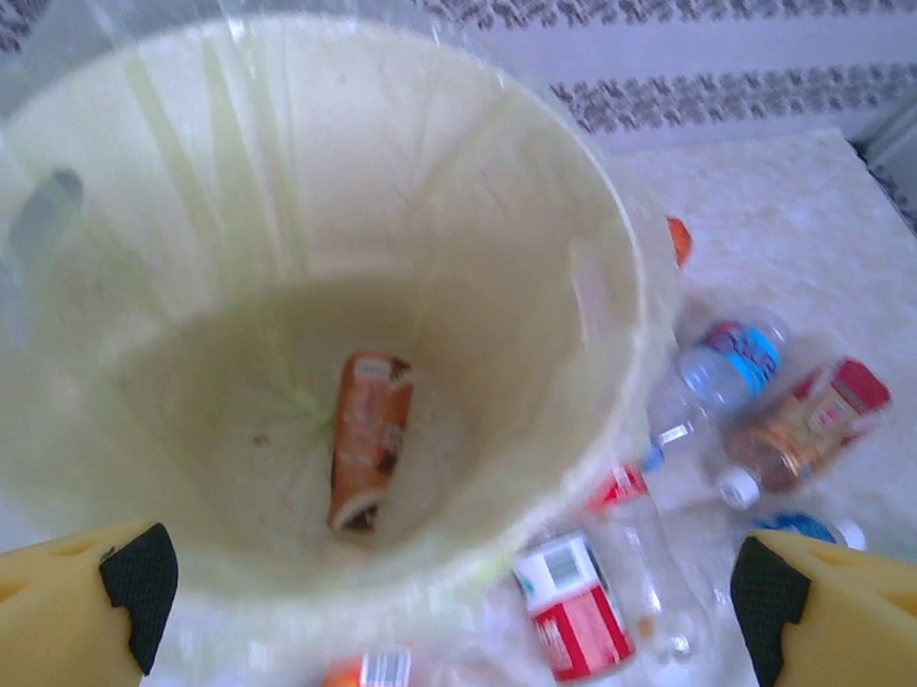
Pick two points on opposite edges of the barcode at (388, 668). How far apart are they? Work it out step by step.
True size ≈ 3.1 cm
Opposite edges: (363, 668), (409, 668)
Apparent size = 409 − 363 = 46 px
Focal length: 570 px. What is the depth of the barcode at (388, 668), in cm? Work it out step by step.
Distance = focal length × true size ÷ apparent size = 570 × 3.1 ÷ 46 = 38.4 cm
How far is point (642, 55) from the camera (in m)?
0.56
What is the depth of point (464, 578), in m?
0.17
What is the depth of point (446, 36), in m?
0.27
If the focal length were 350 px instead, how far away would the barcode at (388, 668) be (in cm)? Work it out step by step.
Distance = focal length × true size ÷ apparent size = 350 × 3.1 ÷ 46 = 23.6 cm
